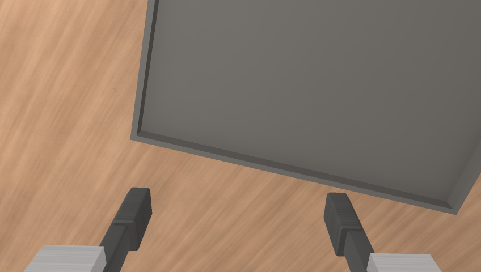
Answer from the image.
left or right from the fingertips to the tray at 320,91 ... right
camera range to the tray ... 10 inches
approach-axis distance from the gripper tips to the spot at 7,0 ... 5 inches
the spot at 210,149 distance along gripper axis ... 5 inches
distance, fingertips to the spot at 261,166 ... 5 inches
